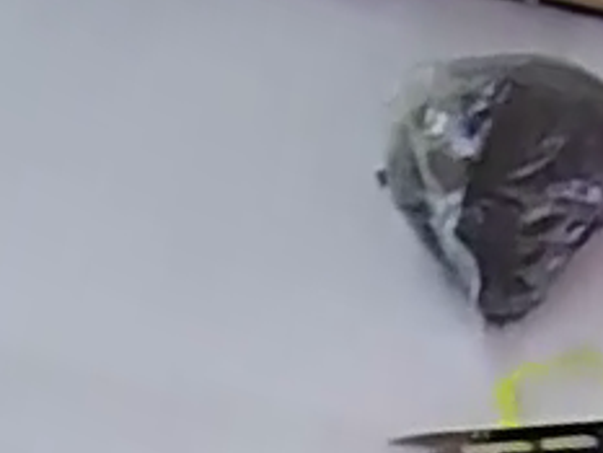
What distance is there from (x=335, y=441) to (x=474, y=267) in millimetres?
107

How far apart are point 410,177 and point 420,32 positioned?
0.207m

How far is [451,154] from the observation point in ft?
2.288

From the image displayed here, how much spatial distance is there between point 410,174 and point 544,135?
0.074 m

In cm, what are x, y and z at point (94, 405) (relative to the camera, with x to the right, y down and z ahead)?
(-9.4, 8.2, 69.7)

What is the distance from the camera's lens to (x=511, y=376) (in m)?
0.695

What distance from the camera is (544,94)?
75.6cm

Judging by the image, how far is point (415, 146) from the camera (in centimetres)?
70.8

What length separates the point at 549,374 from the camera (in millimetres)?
700

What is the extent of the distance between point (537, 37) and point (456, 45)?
4.8 centimetres

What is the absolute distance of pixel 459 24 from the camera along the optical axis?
2.944ft

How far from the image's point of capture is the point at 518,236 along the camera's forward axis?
0.723 metres

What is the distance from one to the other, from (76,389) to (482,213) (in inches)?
8.14

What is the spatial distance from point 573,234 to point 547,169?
0.034 meters

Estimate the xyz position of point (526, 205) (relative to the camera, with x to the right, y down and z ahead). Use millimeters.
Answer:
(109, -10, 721)

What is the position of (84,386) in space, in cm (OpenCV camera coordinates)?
(-10.0, 7.4, 70.6)

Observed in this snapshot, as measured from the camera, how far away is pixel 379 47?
2.983ft

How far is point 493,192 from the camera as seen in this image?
71.5cm
